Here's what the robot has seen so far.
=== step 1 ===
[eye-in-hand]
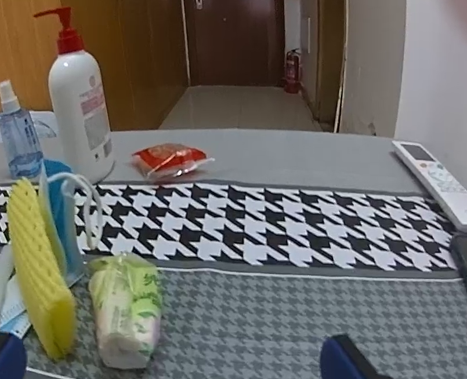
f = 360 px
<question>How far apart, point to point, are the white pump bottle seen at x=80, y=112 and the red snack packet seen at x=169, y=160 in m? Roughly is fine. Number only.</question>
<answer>0.11</answer>
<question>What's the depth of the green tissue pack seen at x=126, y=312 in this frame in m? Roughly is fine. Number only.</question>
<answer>0.18</answer>
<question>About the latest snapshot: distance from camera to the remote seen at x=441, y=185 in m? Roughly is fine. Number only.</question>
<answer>0.34</answer>
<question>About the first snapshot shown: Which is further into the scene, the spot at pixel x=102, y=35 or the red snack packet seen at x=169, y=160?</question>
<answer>spot at pixel x=102, y=35</answer>
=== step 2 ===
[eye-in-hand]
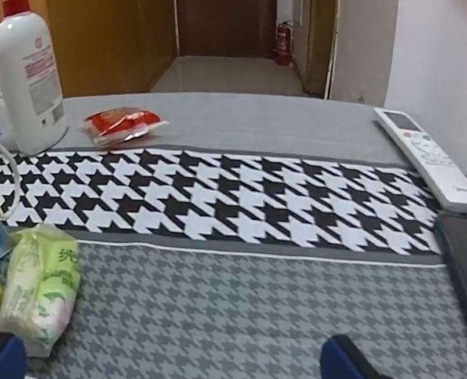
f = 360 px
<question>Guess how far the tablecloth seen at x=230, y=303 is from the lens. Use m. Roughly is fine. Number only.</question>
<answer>0.19</answer>
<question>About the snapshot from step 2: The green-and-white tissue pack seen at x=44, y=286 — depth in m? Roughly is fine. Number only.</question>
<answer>0.15</answer>
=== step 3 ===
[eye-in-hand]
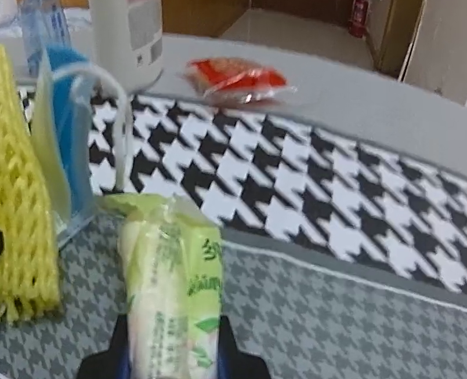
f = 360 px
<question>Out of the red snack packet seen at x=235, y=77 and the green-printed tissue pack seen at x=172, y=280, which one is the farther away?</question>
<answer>red snack packet</answer>
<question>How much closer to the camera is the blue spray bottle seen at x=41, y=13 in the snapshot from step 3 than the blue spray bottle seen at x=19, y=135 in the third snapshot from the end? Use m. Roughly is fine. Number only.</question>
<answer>0.10</answer>
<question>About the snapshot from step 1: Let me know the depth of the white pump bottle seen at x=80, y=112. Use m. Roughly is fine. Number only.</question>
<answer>0.33</answer>
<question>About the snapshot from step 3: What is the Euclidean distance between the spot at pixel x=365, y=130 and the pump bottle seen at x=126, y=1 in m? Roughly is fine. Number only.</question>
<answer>0.21</answer>
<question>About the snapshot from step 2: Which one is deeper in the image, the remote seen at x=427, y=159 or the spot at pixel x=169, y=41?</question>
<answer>spot at pixel x=169, y=41</answer>
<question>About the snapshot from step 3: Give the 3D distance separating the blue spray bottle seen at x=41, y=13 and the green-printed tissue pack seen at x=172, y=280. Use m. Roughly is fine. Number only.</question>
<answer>0.31</answer>
